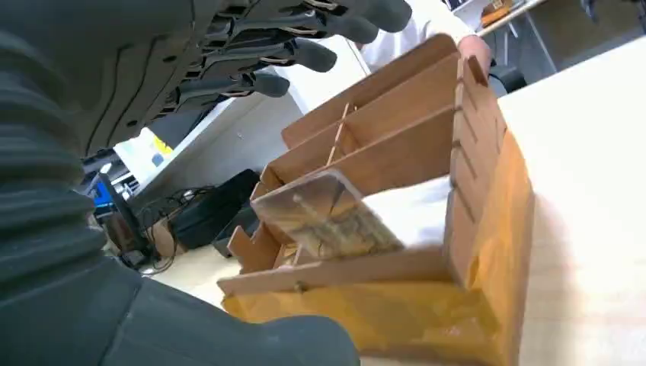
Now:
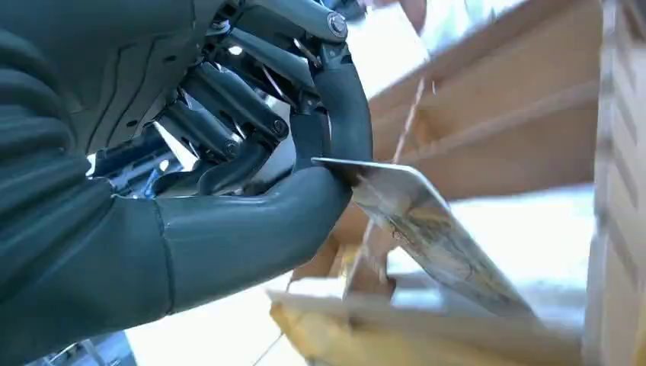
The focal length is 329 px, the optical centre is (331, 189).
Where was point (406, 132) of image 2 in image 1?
[336, 142]
